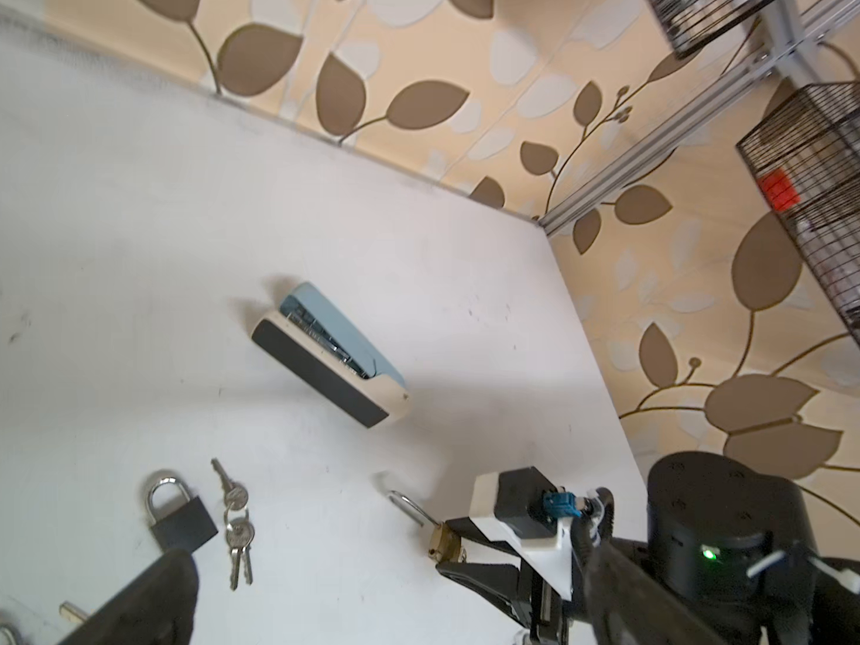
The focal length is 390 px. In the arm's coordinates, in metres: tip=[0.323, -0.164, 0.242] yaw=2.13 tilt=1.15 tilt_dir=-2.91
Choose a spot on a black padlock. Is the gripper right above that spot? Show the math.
Black padlock: pixel (182, 530)
Where the gripper would land: (182, 604)
Error right in the image ≈ -0.012 m
Error up in the image ≈ 0.037 m
Image right, in the arm's axes = (cos(yaw), sin(yaw)) = (cos(2.13), sin(2.13)) = (-0.531, 0.848)
Image up, in the arm's axes = (-sin(yaw), cos(yaw)) = (-0.848, -0.531)
Move = error right × image right + error up × image up = -0.012 × (-0.531, 0.848) + 0.037 × (-0.848, -0.531) = (-0.025, -0.030) m
New position = tip + move = (0.323, -0.164) + (-0.025, -0.030) = (0.298, -0.194) m
Length of the move = √((-0.025)² + (-0.030)²) = 0.039 m
Lined up (within 0.02 m)? 0.039 ≥ 0.02, so no
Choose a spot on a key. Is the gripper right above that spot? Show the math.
Key: pixel (233, 489)
Where the gripper would land: (182, 604)
Error right in the image ≈ 0.016 m
Error up in the image ≈ 0.067 m
Image right, in the arm's axes = (cos(yaw), sin(yaw)) = (cos(2.13), sin(2.13)) = (-0.531, 0.848)
Image up, in the arm's axes = (-sin(yaw), cos(yaw)) = (-0.848, -0.531)
Move = error right × image right + error up × image up = 0.016 × (-0.531, 0.848) + 0.067 × (-0.848, -0.531) = (-0.065, -0.022) m
New position = tip + move = (0.323, -0.164) + (-0.065, -0.022) = (0.258, -0.186) m
Length of the move = √((-0.065)² + (-0.022)²) = 0.069 m
Lined up (within 0.02 m)? 0.069 ≥ 0.02, so no
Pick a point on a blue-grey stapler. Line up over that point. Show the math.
Blue-grey stapler: pixel (303, 333)
Where the gripper would land: (182, 604)
Error right in the image ≈ 0.038 m
Error up in the image ≈ 0.181 m
Image right, in the arm's axes = (cos(yaw), sin(yaw)) = (cos(2.13), sin(2.13)) = (-0.531, 0.848)
Image up, in the arm's axes = (-sin(yaw), cos(yaw)) = (-0.848, -0.531)
Move = error right × image right + error up × image up = 0.038 × (-0.531, 0.848) + 0.181 × (-0.848, -0.531) = (-0.174, -0.064) m
New position = tip + move = (0.323, -0.164) + (-0.174, -0.064) = (0.149, -0.228) m
Length of the move = √((-0.174)² + (-0.064)²) = 0.185 m
Already lined up (within 0.02 m)? 0.185 ≥ 0.02, so no
